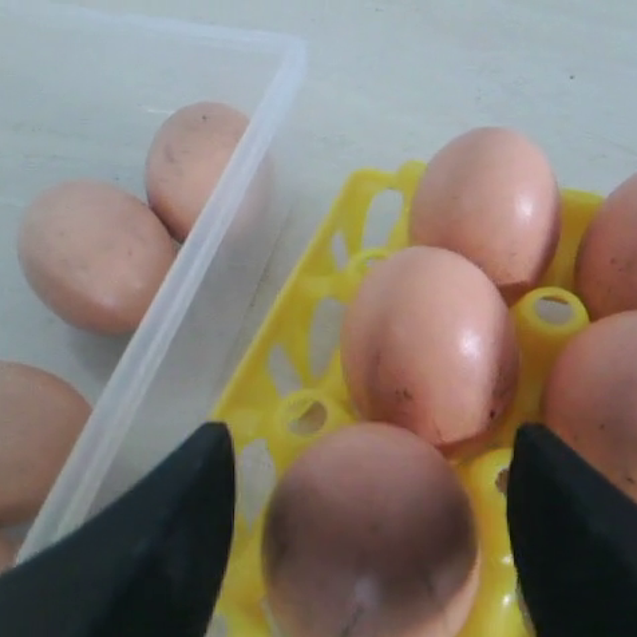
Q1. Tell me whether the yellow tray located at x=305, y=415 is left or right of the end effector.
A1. Looks like left.

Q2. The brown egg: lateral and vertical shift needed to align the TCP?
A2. Correction is 0.001 m left and 0.002 m down.

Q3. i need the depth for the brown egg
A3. The depth is 0.107 m.

